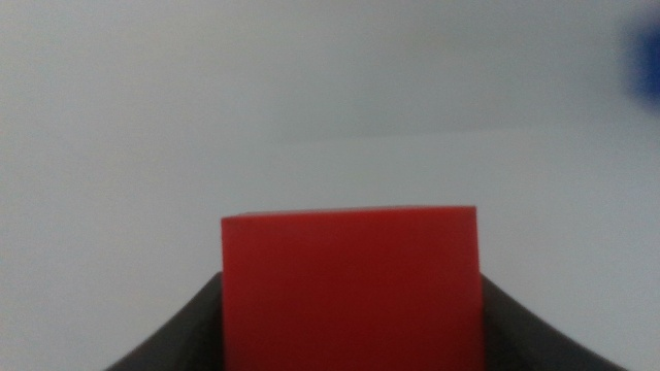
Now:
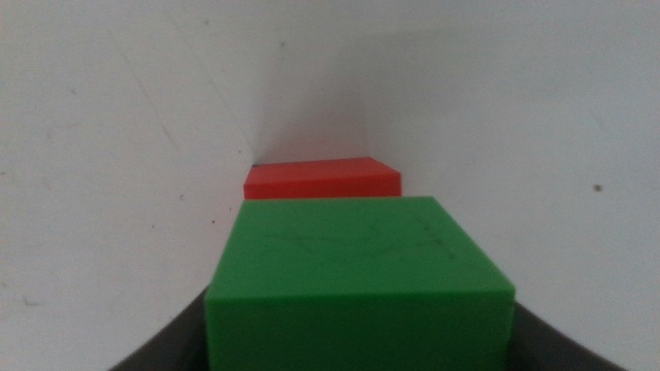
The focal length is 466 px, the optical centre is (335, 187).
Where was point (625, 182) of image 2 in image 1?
out of view
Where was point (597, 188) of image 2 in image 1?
out of view
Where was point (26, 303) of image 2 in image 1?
out of view
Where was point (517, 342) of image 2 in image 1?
on the gripper
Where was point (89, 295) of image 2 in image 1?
out of view
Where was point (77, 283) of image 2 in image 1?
out of view
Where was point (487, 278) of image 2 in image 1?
on the gripper
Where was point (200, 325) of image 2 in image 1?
on the gripper
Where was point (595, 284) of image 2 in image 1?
out of view
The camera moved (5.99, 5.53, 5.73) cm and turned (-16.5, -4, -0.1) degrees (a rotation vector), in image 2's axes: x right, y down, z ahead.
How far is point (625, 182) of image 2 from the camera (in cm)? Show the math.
Same point in image 1: out of view, so can't triangulate
Estimated depth ≈ 20.7 cm
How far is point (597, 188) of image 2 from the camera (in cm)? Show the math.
Same point in image 1: out of view, so can't triangulate
Estimated depth ≈ 20.6 cm
